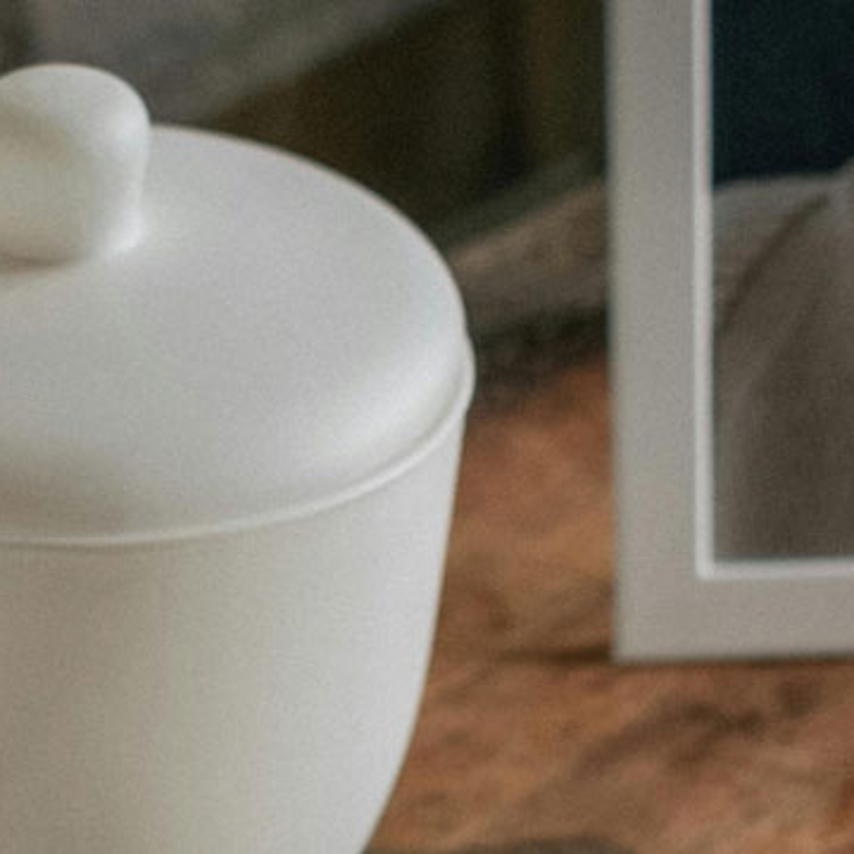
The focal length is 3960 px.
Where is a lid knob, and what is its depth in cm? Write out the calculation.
Location: (58, 162)
Edge pixels: (53, 65), (63, 260)
Apparent span = √((63 - 53)² + (260 - 65)²) = 195 px
Physical span ≈ 4.7 cm
Depth = focal length × physical span / apparent span = 3960 × 4.7 / 195 = 95.4 cm
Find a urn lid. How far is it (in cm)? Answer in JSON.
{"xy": [65, 329], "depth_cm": 93.9}
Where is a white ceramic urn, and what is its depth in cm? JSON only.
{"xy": [58, 553], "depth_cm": 91.1}
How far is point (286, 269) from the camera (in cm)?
96.8
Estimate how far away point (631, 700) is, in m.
1.205
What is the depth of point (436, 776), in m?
1.174
